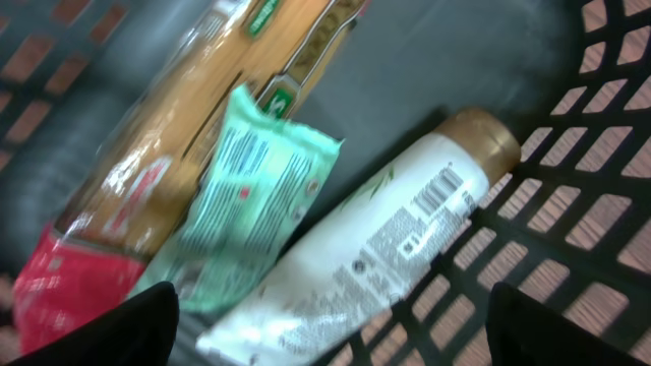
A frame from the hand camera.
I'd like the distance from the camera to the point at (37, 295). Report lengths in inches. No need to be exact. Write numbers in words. Six inches.
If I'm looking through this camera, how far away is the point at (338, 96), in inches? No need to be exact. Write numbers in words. Nine inches.
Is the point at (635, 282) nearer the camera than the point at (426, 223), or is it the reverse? The point at (635, 282).
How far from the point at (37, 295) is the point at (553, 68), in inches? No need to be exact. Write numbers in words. Thirteen inches.
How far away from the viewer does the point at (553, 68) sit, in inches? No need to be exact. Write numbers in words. Nine inches.
